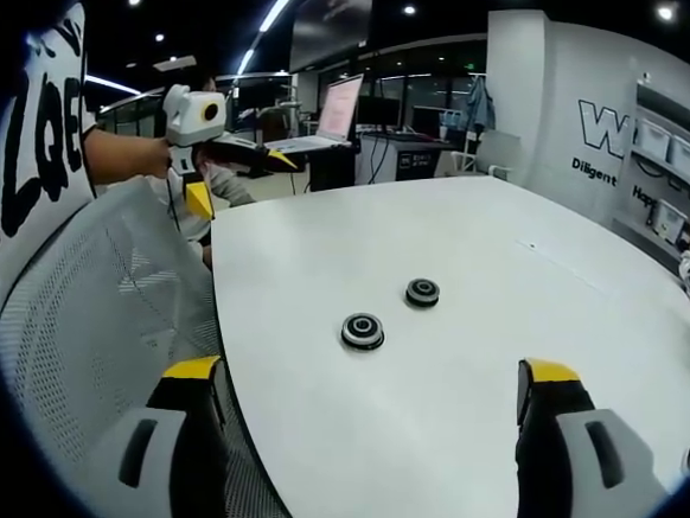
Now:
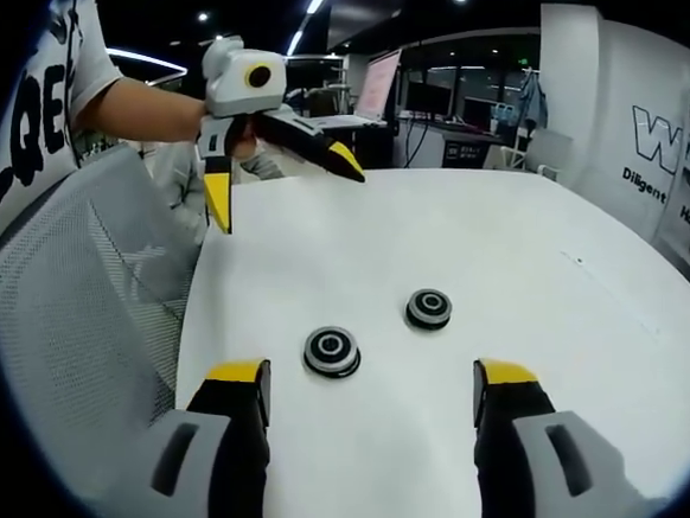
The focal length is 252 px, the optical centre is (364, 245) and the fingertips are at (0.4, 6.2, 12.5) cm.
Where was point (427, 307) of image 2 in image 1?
[421, 291]
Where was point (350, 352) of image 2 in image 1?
[377, 329]
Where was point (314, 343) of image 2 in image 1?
[350, 324]
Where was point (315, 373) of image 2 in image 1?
[351, 348]
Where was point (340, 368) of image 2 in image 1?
[371, 341]
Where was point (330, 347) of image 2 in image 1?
[362, 327]
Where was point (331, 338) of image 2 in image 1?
[362, 320]
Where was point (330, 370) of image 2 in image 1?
[364, 343]
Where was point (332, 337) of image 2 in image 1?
[363, 319]
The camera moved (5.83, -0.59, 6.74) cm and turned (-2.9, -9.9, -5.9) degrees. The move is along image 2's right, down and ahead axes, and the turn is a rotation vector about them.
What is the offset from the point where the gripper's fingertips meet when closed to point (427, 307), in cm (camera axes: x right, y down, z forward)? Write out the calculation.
Same point in image 1: (421, 291)
Lens distortion: small
Without the rotation = (421, 291) rotated by (2.9, 9.9, 5.9) degrees = (464, 288)
Disparity in x = 464 - 427 = 37 px
Pixels from centre = 464 - 364 = 100 px
Depth = (focal length · move right - pixels from centre · move ahead) / disparity = (252 · 5.83 - 100 · 6.74) / 37 = (1469.16 - 674) / 37 = 795.16 / 37 = 21.5 cm
Right of the camera ≈ 5.6 cm
Down from the camera ≈ 5.5 cm
Offset = (right, down, depth) - fingertips = (5.6, 5.5, 21.5) - (0.4, 6.2, 12.5) = (5.2, -0.7, 9.0) cm
Between the fingers? no
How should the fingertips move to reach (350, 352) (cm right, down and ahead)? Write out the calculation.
Same point in image 1: (377, 329)
Lens distortion: small
Without the rotation = (377, 329) rotated by (2.9, 9.9, 5.9) degrees = (413, 320)
Disparity in x = 413 - 350 = 63 px
Pixels from centre = 413 - 364 = 49 px
Depth = (focal length · move right - pixels from centre · move ahead) / disparity = (252 · 5.83 - 49 · 6.74) / 63 = (1469.16 - 330.26) / 63 = 1138.9 / 63 = 18.1 cm
Right of the camera ≈ -1.1 cm
Down from the camera ≈ 8.2 cm
Offset = (right, down, depth) - fingertips = (-1.1, 8.2, 18.1) - (0.4, 6.2, 12.5) = (-1.5, 2.0, 5.6) cm
Between the fingers? no
